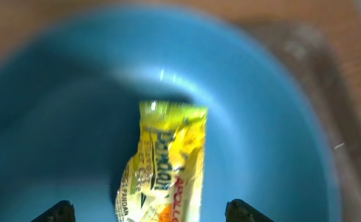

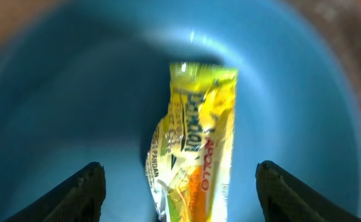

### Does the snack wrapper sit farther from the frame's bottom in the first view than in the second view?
no

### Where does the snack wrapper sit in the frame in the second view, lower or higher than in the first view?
higher

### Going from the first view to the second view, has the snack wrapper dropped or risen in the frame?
risen

